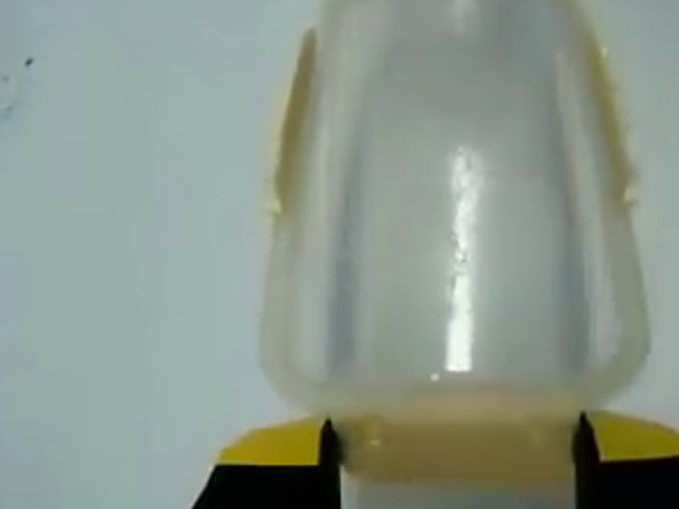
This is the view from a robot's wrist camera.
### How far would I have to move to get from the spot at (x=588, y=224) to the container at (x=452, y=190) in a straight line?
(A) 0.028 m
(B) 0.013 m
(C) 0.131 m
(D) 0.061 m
(D)

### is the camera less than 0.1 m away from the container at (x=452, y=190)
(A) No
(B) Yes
(A)

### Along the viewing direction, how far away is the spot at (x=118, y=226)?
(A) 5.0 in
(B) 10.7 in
(B)

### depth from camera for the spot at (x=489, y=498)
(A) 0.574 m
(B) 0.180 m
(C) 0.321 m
(B)

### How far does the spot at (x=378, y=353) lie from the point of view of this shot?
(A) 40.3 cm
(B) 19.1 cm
(B)

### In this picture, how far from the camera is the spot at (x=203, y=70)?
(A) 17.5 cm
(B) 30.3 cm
(B)

